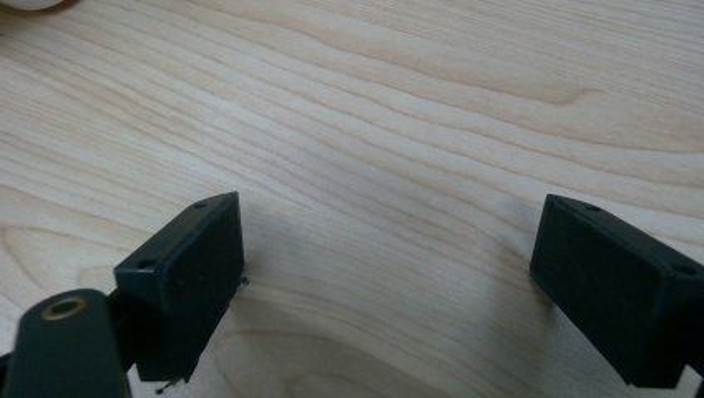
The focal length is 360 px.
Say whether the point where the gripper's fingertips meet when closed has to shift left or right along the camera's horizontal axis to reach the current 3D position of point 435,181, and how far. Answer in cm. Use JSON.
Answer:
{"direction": "right", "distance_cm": 1.8}

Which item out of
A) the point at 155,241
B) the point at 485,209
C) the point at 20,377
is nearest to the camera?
the point at 20,377

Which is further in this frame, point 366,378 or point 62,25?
point 62,25

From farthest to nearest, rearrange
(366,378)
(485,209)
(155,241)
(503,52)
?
(503,52) → (485,209) → (366,378) → (155,241)

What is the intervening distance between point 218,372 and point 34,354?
0.049m

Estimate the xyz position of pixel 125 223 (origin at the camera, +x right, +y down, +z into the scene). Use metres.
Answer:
(-0.069, 0.007, 0.109)

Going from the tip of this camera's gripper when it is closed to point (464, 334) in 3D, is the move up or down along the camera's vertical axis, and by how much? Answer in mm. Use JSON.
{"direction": "down", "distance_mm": 29}

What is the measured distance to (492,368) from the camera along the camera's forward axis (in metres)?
0.091

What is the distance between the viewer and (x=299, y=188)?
0.115 metres

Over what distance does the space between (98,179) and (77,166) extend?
10mm

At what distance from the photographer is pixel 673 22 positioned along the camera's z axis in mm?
149

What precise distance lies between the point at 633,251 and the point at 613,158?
7.1 centimetres

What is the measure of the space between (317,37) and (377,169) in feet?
0.219

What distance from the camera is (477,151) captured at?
0.396 ft

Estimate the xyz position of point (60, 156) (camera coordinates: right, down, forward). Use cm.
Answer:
(-9.8, -1.4, 12.0)

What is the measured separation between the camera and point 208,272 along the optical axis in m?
0.074

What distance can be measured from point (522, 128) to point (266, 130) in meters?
0.089

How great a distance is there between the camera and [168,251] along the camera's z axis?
64 millimetres

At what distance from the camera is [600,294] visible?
0.070 m

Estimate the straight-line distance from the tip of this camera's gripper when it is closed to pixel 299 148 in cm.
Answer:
3.6

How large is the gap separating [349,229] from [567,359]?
0.217ft

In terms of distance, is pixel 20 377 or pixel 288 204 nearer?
pixel 20 377

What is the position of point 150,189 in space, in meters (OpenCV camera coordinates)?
(-0.064, -0.003, 0.114)

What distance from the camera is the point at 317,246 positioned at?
0.106 metres

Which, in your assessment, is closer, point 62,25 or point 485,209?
point 485,209

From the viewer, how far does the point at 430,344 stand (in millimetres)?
94

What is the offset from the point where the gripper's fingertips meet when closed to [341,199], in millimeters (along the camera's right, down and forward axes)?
(-12, -6, 0)
